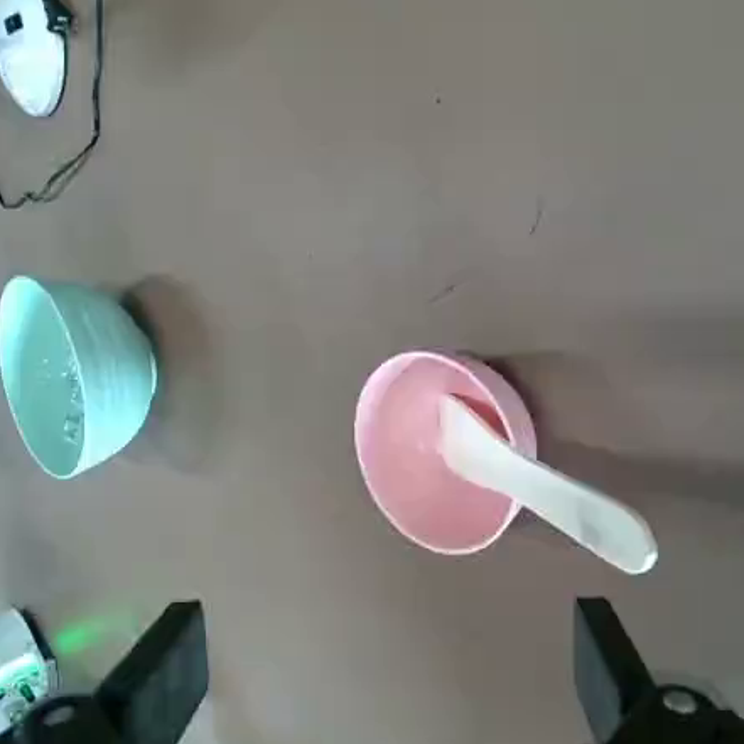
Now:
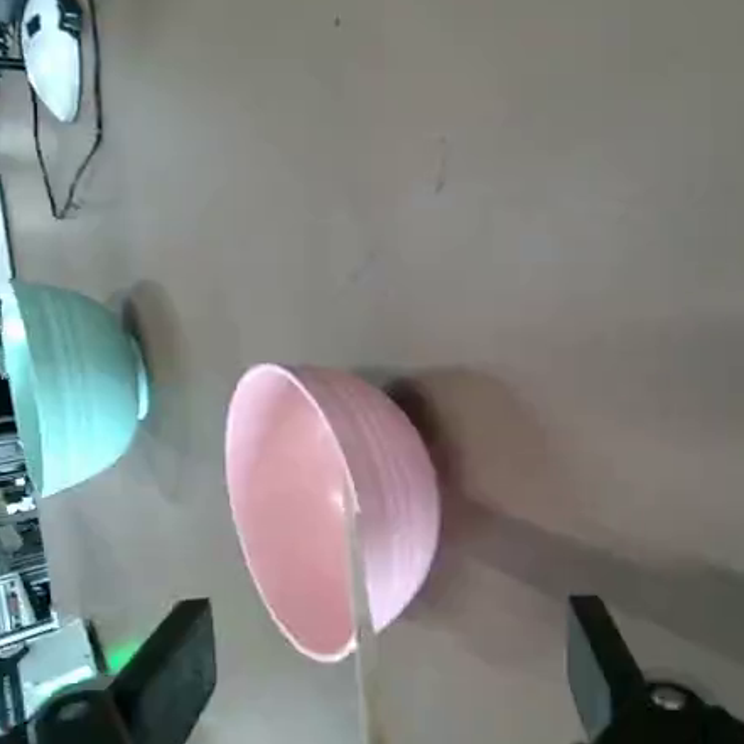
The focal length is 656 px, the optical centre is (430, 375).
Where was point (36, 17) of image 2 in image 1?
[15, 15]
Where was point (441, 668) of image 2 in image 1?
[518, 561]
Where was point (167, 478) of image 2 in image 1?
[181, 454]
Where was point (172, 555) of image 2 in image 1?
[183, 524]
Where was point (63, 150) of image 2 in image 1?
[27, 144]
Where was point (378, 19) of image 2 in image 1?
[483, 109]
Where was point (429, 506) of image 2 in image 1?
[535, 445]
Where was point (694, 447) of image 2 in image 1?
[723, 396]
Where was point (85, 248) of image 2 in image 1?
[53, 240]
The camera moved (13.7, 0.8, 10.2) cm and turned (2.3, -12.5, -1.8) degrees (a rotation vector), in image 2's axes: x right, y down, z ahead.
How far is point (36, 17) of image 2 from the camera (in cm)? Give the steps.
Same point in image 1: (15, 15)
Lens distortion: small
With the camera's turn undone = (15, 15) rotated by (-2.3, 12.5, 1.8) degrees = (209, 73)
Disparity in x = 209 - 36 = 173 px
Pixels from centre = 209 - 430 = -221 px
Depth = (focal length * move right - pixels from centre * move ahead) / disparity = (656 * 13.7 - (-221) * 10.2) / 173 = (8987.2 - (-2254.2)) / 173 = 11241.4 / 173 = 65.0 cm
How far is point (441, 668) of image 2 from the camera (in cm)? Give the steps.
Same point in image 1: (518, 561)
Lens distortion: small
With the camera's turn undone = (518, 561) rotated by (-2.3, 12.5, 1.8) degrees = (666, 606)
Disparity in x = 666 - 441 = 225 px
Pixels from centre = 666 - 430 = 236 px
Depth = (focal length * move right - pixels from centre * move ahead) / disparity = (656 * 13.7 - 236 * 10.2) / 225 = (8987.2 - 2407.2) / 225 = 6580 / 225 = 29.2 cm
